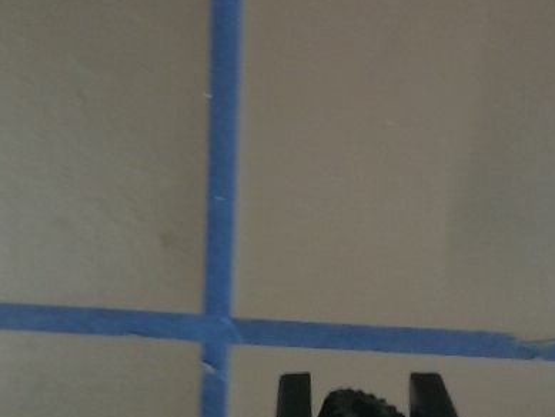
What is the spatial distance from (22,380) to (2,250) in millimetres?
49

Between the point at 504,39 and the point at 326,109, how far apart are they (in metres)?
0.063

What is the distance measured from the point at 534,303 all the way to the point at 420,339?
0.140 ft

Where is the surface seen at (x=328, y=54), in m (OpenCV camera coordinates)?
(0.017, -0.050, 0.215)

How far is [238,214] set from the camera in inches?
9.02

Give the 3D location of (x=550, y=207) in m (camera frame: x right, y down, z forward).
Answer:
(0.095, 0.000, 0.227)

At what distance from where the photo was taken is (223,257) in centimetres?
23.3

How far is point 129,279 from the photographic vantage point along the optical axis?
0.236 m

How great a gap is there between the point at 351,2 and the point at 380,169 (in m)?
0.056

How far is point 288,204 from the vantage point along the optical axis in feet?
0.748

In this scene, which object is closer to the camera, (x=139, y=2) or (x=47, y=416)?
(x=139, y=2)

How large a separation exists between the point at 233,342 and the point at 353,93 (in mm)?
98

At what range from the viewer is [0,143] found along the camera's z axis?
0.225 m

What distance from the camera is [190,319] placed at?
239 millimetres

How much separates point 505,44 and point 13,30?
0.160 metres

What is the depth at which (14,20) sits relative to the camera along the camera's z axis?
215 mm

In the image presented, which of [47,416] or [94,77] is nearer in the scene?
[94,77]

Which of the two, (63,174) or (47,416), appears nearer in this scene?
(63,174)

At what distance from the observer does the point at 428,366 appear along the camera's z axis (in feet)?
0.793

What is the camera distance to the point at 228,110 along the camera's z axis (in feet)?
0.724

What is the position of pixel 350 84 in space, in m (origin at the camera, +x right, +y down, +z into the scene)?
(0.024, -0.041, 0.218)
